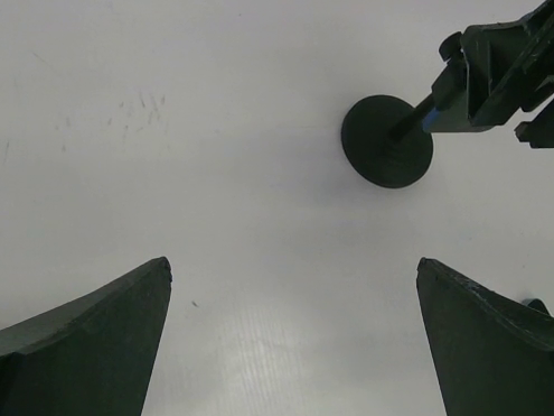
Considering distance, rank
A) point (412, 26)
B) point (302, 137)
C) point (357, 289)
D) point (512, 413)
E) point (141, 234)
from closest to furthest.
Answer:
point (512, 413), point (141, 234), point (357, 289), point (302, 137), point (412, 26)

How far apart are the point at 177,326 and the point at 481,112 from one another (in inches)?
11.65

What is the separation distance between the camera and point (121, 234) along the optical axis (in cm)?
40.0

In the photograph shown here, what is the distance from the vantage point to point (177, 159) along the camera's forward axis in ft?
1.422

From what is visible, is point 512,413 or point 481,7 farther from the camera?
point 481,7

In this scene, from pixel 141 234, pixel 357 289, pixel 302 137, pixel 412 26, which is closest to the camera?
pixel 141 234

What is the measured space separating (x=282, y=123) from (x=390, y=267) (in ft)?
0.626

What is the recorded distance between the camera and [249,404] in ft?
1.259

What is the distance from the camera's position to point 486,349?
0.092 meters

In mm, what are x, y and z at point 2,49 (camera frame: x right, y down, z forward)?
(-256, -148, 423)

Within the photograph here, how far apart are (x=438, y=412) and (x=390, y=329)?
94 millimetres

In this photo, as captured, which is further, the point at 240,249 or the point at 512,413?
the point at 240,249

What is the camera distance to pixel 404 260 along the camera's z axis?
0.464m

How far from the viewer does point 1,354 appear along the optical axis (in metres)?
0.071

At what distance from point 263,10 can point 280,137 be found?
0.526 ft

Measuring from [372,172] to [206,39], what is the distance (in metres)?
0.229

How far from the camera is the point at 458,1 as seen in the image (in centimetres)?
60.8

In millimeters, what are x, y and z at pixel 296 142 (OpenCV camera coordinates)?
(21, -69, 472)

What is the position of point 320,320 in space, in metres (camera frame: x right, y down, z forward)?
(0.043, 0.108, 0.422)

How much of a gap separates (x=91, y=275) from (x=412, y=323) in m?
0.312

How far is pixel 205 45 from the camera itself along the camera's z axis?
18.85 inches

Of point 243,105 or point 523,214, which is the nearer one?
point 243,105

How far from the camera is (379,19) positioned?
0.557 metres
